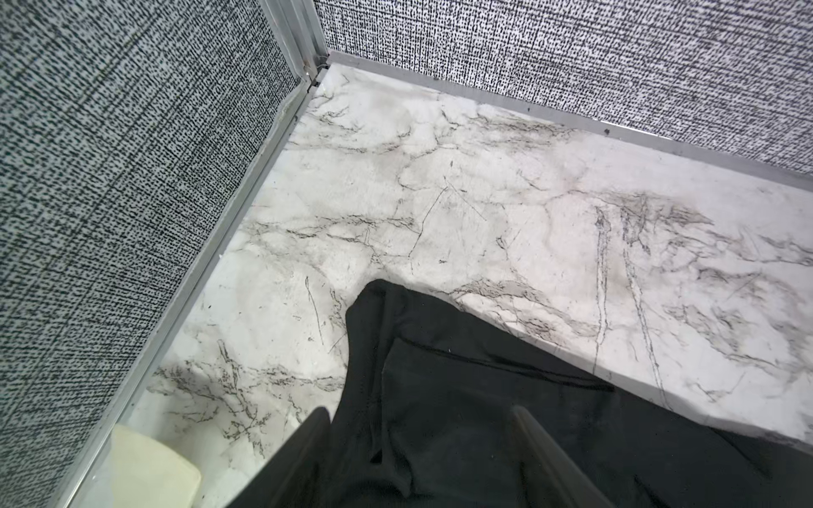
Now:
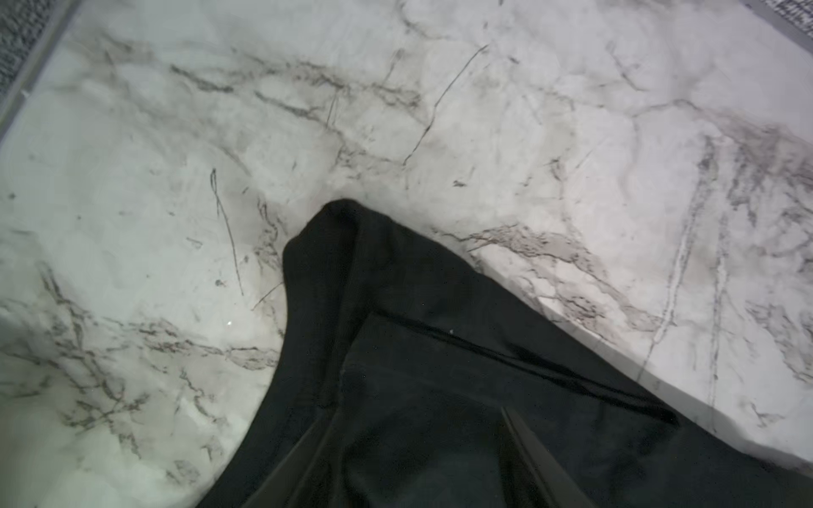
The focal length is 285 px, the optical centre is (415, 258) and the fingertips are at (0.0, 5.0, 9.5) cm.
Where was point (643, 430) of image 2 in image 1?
[592, 402]
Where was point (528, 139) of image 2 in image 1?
[480, 229]
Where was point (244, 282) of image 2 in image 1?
[323, 336]
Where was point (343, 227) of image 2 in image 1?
[377, 295]
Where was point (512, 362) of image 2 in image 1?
[491, 364]
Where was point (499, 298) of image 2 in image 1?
[478, 326]
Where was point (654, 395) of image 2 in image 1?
[609, 382]
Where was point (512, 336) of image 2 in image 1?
[490, 349]
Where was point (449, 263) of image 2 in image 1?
[442, 307]
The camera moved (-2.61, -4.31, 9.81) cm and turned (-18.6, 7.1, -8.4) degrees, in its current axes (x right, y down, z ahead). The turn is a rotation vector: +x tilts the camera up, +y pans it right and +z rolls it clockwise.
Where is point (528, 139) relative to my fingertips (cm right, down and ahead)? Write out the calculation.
Same point in image 1: (480, 229)
Lens distortion: small
Corrected for the turn = (480, 229) rotated by (18.6, -7.1, 8.4) degrees = (458, 139)
Shift in x = 458 - 528 = -70 px
Pixels from centre = 458 - 415 = 43 px
Depth = (focal length * move right - pixels from centre * move ahead) / shift = (285 * (-2.61) - 43 * 9.81) / (-70) = (-743.85 - 421.83) / (-70) = -1165.68 / (-70) = 16.7 cm
Right of the camera ≈ 6.7 cm
Down from the camera ≈ -6.6 cm
From the fingertips = (right, down, depth) - fingertips = (6.7, -6.6, 16.7) - (0.0, 5.0, 9.5) = (6.7, -11.6, 7.2) cm
Between the fingers? no
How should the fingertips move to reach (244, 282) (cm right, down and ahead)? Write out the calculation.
Same point in image 1: (323, 336)
Lens distortion: small, but non-square pixels can throw off triangulation
Depth ≈ 14.9 cm
Right of the camera = (x - centre x) * depth / focal length = (244 - 415) * 14.9 / 285 = -8.9 cm
Down from the camera = (y - centre y) * depth / focal length = (282 - 258) * 14.9 / 285 = 1.3 cm
From the fingertips = (right, down, depth) - fingertips = (-8.9, 1.3, 14.9) - (0.0, 5.0, 9.5) = (-8.9, -3.7, 5.4) cm
Between the fingers? no
